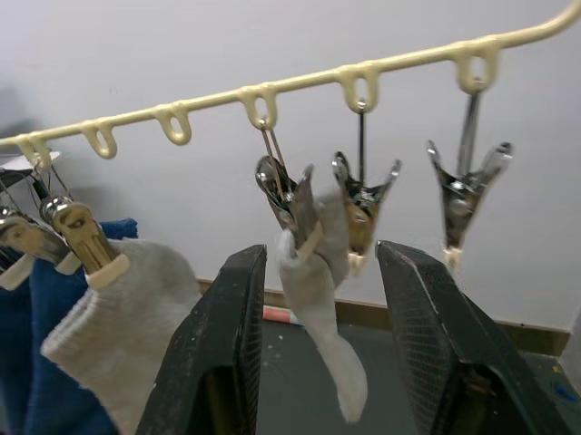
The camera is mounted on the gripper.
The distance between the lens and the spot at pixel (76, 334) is 17.3 cm.
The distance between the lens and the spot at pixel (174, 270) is 20.9 cm.
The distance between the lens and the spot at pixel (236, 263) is 8.8 cm.
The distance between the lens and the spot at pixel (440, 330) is 6.5 cm.
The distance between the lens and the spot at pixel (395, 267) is 9.3 cm.
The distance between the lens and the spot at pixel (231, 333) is 6.6 cm.
